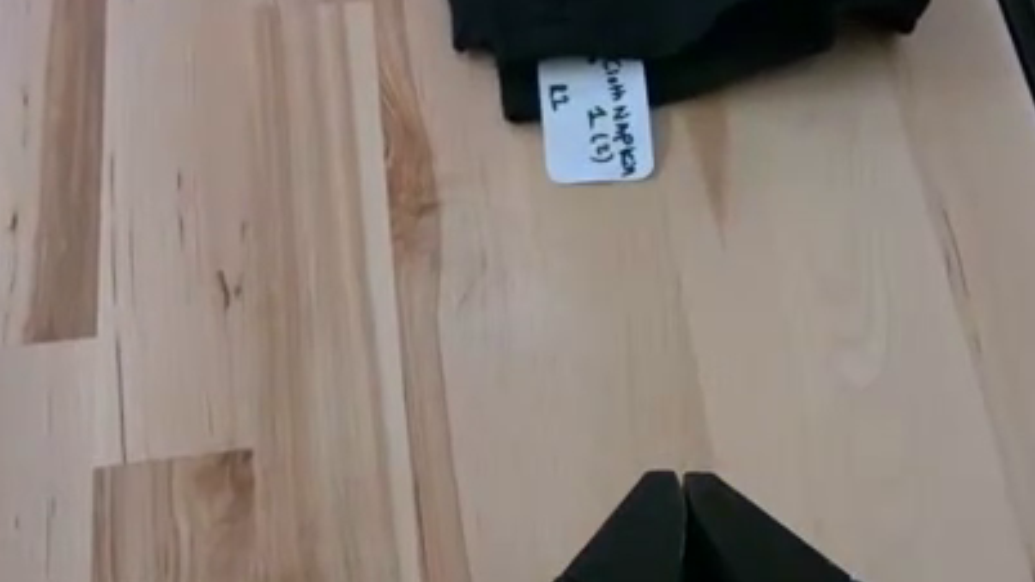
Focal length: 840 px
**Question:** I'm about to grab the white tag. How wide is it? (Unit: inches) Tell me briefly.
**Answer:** About 1.4 inches.

